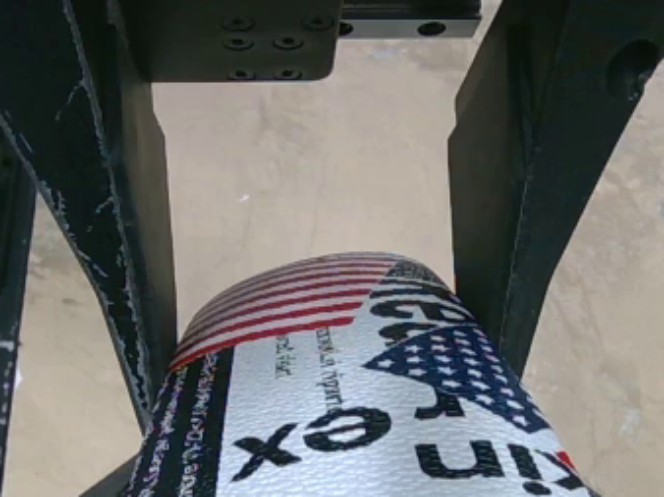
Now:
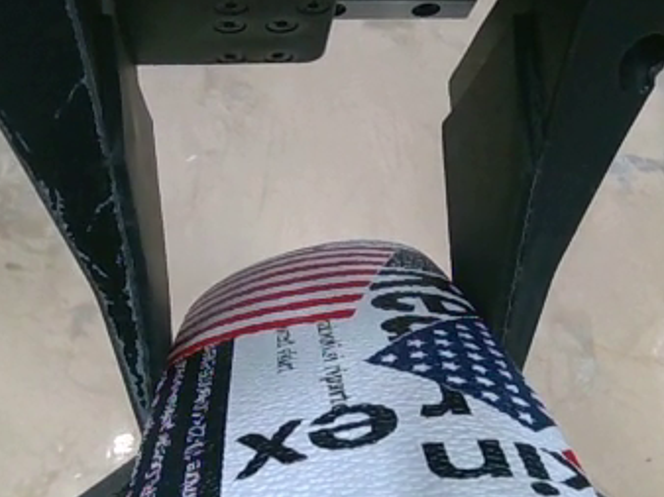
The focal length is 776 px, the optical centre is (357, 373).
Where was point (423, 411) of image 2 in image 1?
moved
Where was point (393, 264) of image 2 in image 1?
moved
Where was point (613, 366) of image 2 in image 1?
[659, 418]
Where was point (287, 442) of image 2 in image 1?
moved
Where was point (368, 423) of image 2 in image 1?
moved
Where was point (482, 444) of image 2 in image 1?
moved
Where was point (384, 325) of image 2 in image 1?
moved
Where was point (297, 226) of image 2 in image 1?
hidden
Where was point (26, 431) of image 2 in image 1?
[75, 464]
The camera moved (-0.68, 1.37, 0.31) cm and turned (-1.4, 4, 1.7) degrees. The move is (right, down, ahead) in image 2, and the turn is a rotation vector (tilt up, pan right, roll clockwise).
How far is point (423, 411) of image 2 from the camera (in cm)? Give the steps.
Same point in image 1: it moved, so can't triangulate
Depth ~ 10.0 cm
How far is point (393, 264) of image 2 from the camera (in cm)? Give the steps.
Same point in image 1: it moved, so can't triangulate
Depth ~ 15.1 cm
